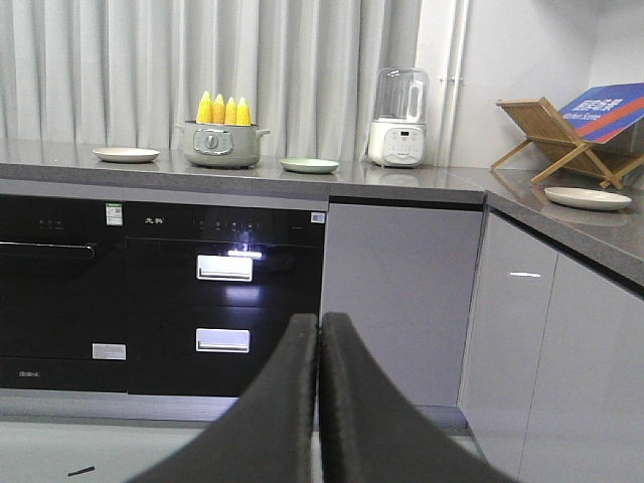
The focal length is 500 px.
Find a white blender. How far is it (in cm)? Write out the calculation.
Location: (396, 136)
Endpoints: (394, 165), (402, 69)
Apparent span = sqrt((402 - 394)**2 + (165 - 69)**2) = 96 px
Physical span ~ 35.2 cm
Distance = focal length * physical span / apparent span = 500 * 35.2 / 96 = 183.3 cm
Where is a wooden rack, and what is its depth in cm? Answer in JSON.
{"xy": [544, 128], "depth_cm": 173.9}
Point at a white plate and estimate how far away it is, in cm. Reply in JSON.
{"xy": [113, 155], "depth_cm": 152.2}
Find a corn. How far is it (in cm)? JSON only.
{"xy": [231, 108], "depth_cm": 168.2}
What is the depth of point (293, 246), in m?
1.503
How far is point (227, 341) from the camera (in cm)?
157.8
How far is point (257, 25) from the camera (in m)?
1.928
